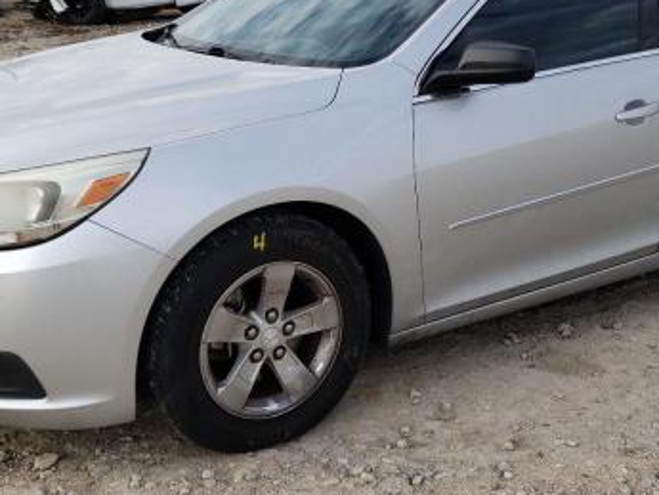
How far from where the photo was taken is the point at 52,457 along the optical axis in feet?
9.90

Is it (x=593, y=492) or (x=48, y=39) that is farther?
(x=48, y=39)

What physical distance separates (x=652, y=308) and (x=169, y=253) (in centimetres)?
235

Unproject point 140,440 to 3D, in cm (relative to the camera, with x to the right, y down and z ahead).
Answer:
(-58, 60, 311)

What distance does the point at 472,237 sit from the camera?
10.7ft

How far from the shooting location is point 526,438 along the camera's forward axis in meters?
3.12

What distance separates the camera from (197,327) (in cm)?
276

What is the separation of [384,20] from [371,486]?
60.5 inches

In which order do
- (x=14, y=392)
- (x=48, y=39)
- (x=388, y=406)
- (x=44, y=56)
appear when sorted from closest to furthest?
(x=14, y=392), (x=388, y=406), (x=44, y=56), (x=48, y=39)

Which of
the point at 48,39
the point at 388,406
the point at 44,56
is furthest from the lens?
the point at 48,39

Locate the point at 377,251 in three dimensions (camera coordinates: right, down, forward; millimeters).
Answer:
(150, 11, 3090)

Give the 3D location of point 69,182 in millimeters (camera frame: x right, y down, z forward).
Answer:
(-686, -173, 2632)

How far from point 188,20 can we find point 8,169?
166 cm

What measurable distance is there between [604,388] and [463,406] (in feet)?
1.72

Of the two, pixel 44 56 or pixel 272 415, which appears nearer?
pixel 272 415

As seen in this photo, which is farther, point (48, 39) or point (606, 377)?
point (48, 39)

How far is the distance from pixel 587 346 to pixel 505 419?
696 millimetres

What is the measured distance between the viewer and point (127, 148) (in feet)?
8.89

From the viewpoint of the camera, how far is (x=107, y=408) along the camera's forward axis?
2.74 metres

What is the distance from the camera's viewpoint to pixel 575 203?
347cm

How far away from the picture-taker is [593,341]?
12.5 feet

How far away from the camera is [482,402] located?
3.35 meters

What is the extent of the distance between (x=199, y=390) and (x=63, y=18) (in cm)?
1605
